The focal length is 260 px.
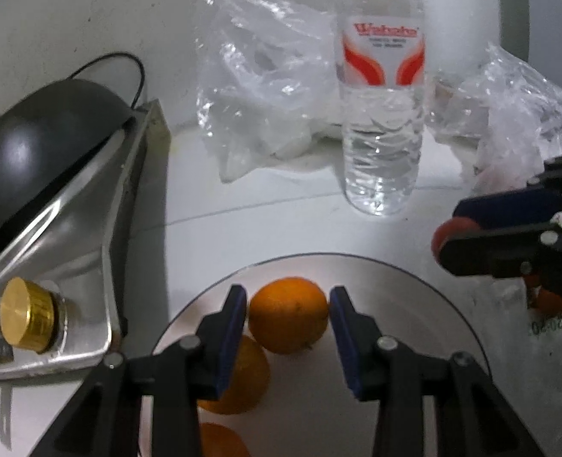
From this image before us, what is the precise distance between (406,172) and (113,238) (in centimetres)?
21.0

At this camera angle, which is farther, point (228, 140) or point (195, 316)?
point (228, 140)

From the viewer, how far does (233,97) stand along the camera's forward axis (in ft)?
0.710

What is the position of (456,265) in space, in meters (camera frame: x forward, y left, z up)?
(0.088, -0.070, -0.015)

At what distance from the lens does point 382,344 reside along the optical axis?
74 millimetres

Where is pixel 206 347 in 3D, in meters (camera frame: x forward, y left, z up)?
(0.076, 0.024, -0.038)

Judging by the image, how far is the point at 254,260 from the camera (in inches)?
7.82

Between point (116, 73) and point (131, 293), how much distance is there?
39.4 centimetres

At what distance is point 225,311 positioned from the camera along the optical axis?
0.317ft

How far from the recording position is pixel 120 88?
14.03 inches

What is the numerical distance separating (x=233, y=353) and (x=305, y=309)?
0.124 feet

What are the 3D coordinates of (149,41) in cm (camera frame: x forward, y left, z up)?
(32.3, 22.8, 32.0)

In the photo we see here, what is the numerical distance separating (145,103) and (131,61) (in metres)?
0.088

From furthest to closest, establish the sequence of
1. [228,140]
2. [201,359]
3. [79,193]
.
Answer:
[228,140]
[79,193]
[201,359]

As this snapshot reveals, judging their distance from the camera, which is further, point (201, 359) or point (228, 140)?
point (228, 140)

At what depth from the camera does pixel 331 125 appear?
0.815ft

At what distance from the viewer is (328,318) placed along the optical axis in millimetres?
118

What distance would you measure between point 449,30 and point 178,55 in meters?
0.639

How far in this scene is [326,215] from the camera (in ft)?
0.728

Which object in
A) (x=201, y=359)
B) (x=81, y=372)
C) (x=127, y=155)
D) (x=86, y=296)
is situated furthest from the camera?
(x=127, y=155)

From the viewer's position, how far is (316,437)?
0.327 ft

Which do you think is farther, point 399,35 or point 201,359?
point 399,35

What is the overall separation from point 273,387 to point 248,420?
24 millimetres
